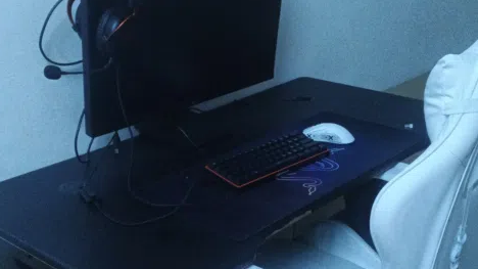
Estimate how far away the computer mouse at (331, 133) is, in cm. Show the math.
Endpoints: (303, 130), (354, 139)
Physical size ≈ 12.8 cm
Size in the image = √((354 - 303)² + (139 - 130)²) = 52 px
Focal length ≈ 680 px
Depth = focal length × physical size / size in the image = 680 × 12.8 / 52 = 167.4 cm
